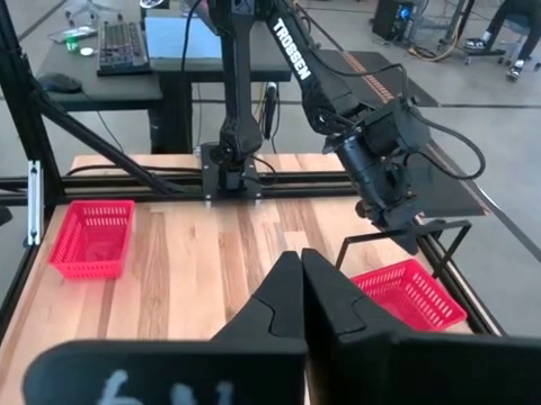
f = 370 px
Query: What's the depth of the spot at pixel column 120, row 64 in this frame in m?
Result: 1.09 m
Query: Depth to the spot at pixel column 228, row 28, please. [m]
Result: 0.60 m
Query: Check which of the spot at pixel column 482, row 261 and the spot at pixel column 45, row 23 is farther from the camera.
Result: the spot at pixel column 45, row 23
